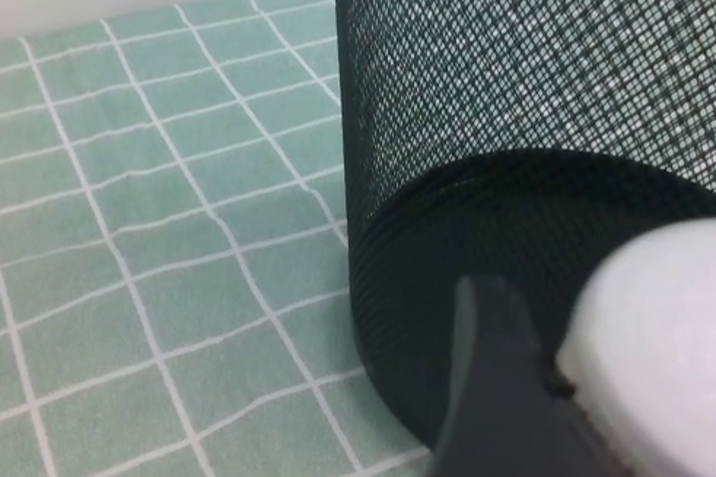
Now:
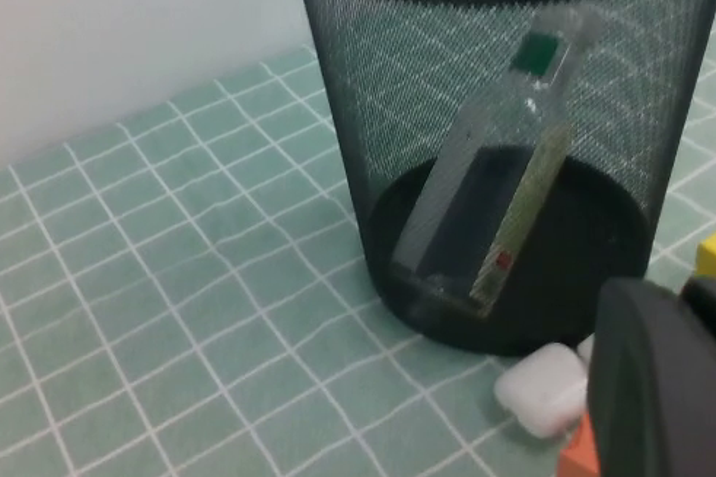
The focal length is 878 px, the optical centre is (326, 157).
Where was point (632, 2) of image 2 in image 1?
out of view
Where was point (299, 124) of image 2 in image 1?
[283, 80]
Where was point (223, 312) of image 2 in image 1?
[95, 349]
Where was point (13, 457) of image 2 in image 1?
out of view
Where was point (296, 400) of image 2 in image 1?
out of view
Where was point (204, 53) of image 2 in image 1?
out of view
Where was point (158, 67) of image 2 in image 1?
out of view
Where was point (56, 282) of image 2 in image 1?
out of view
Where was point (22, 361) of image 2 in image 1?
out of view
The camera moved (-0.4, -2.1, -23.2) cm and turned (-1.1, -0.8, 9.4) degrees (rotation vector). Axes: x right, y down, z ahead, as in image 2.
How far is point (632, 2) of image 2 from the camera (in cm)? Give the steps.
Same point in image 1: out of view, so can't triangulate
Depth ≈ 34.9 cm
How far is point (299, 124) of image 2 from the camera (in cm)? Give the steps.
Same point in image 1: (283, 80)
Lens distortion: small
With the camera's turn undone = (283, 80) rotated by (1.1, 0.8, -9.4) degrees = (282, 70)
Disparity in y = 70 − 124 = -54 px
Pixels from centre = 70 − 157 = -87 px
Depth = (focal length × move down − pixels from centre × move ahead) ÷ disparity = (878 × (-2.1) − (-87) × (-23.2)) ÷ (-54) = (-1843.8 − 2018.4) ÷ (-54) = -3862.2 ÷ (-54) = 71.5 cm
